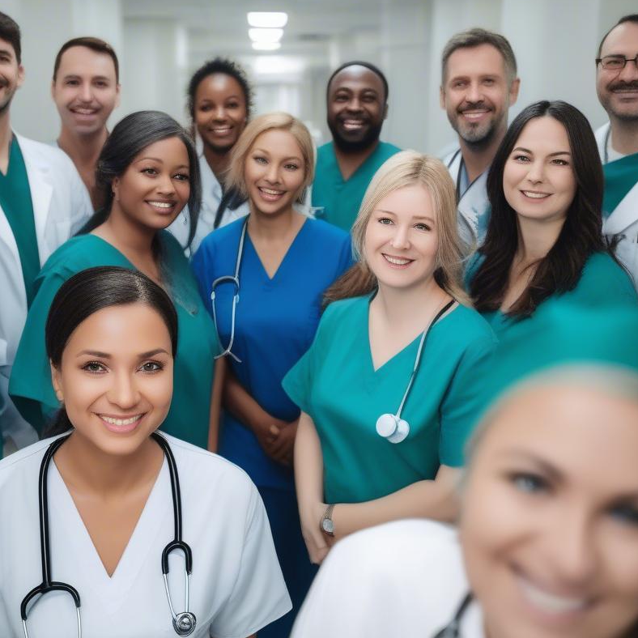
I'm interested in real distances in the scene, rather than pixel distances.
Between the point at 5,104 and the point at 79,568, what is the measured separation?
159cm

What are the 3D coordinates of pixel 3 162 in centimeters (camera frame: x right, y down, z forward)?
(-97, -48, 205)

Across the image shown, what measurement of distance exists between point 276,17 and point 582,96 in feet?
17.4

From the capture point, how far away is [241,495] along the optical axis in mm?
1062

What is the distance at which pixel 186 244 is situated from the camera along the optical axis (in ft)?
6.77

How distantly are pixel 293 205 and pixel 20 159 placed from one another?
0.91m

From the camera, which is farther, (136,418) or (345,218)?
(345,218)

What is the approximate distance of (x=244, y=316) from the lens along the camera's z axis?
1.73m

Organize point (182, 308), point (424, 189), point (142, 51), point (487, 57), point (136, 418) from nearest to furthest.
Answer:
point (136, 418) < point (424, 189) < point (182, 308) < point (487, 57) < point (142, 51)

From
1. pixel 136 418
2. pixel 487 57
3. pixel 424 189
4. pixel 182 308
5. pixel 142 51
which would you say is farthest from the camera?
pixel 142 51

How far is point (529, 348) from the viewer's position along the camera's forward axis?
50 cm

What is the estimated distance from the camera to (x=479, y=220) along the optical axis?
1.97 metres

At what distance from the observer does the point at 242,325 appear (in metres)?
1.73

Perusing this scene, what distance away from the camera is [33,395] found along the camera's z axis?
4.57ft

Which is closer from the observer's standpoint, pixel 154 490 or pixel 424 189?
pixel 154 490

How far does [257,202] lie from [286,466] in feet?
2.29

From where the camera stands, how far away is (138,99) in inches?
310

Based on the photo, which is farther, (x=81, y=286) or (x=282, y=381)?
(x=282, y=381)

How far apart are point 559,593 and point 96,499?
0.77 metres

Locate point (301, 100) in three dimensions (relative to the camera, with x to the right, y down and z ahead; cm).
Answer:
(-47, -584, 1802)

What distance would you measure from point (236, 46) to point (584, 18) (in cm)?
830

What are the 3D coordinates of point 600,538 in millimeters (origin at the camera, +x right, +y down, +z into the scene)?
(181, 141, 448)

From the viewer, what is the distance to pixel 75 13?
4734 millimetres
